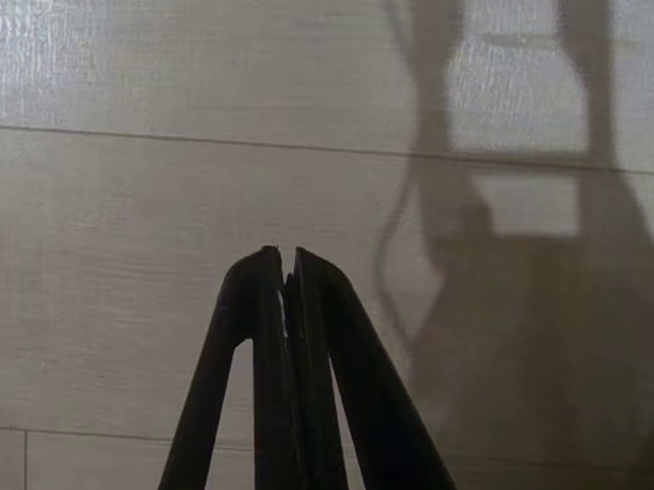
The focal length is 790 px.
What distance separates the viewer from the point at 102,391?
49.4 cm

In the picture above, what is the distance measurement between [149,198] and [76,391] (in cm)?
13.7

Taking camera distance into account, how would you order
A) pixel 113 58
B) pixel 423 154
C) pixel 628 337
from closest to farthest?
pixel 113 58 → pixel 423 154 → pixel 628 337

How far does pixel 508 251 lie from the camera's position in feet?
1.685

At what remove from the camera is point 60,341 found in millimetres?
485

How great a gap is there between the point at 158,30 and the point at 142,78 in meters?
0.029

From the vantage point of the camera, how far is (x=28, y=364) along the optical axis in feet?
1.591

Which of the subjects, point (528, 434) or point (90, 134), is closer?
point (90, 134)

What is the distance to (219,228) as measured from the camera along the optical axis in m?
0.487

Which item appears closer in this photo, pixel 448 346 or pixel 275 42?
pixel 275 42

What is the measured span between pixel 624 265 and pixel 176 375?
0.962ft

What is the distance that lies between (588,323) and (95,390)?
1.057 ft

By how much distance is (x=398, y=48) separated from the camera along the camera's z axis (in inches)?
19.04

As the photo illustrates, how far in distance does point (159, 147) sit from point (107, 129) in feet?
0.109

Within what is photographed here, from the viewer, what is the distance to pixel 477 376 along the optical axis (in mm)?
526

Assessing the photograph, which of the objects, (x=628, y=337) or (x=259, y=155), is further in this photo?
(x=628, y=337)

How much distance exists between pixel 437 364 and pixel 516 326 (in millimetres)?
55

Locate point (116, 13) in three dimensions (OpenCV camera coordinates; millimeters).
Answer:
(-124, -136, 458)

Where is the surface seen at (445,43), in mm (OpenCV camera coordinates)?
(67, -118, 487)

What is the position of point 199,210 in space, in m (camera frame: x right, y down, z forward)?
(-0.080, -0.022, 0.484)

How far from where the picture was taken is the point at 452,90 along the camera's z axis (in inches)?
19.38

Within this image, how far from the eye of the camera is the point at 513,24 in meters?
0.490

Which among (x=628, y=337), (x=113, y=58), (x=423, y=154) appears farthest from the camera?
(x=628, y=337)
